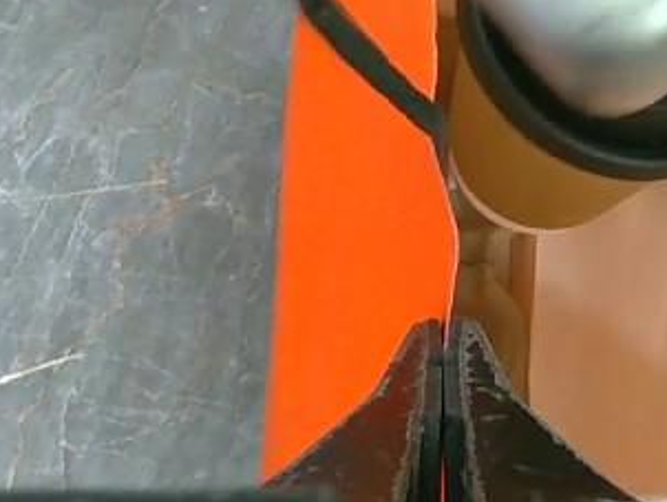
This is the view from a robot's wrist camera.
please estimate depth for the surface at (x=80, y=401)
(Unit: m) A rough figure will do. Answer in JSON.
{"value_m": 0.41}
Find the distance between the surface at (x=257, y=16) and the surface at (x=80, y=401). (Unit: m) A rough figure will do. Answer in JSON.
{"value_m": 0.20}
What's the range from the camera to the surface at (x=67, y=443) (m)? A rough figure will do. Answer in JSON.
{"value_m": 0.41}
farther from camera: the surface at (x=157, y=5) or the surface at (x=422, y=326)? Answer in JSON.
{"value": "surface at (x=157, y=5)"}
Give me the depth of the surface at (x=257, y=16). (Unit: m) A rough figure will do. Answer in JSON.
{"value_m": 0.44}
